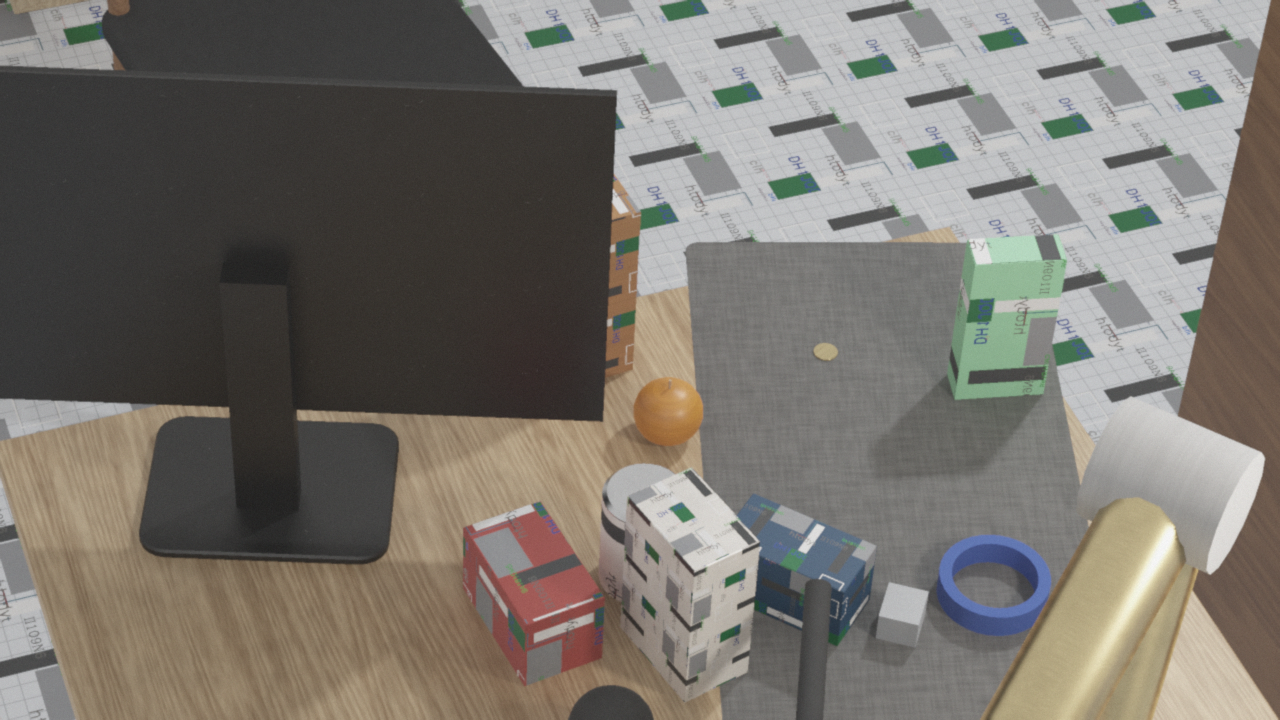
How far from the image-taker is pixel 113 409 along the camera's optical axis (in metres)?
4.14

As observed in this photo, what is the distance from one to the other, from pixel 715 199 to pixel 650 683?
6.447 feet

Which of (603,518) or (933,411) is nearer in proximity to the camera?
(603,518)

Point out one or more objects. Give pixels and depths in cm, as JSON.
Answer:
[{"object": "block", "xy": [902, 614], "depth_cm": 264.1}, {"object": "monitor", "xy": [299, 279], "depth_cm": 257.3}]

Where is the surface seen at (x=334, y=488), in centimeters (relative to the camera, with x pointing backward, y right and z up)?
(-275.0, -27.3, -11.5)

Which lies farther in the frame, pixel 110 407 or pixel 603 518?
pixel 110 407

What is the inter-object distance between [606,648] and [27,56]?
2349 millimetres

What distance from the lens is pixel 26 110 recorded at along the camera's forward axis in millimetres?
2452

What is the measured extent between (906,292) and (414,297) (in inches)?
23.57

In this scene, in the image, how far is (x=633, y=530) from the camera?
8.391 feet

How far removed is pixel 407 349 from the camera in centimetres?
262.7

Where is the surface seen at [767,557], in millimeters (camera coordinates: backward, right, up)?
(-2627, 109, -169)

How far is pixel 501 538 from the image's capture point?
2.62 metres

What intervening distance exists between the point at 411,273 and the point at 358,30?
1506mm

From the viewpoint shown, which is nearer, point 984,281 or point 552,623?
point 552,623

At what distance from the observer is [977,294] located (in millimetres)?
2785

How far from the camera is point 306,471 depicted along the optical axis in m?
2.76

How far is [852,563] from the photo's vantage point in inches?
103.38
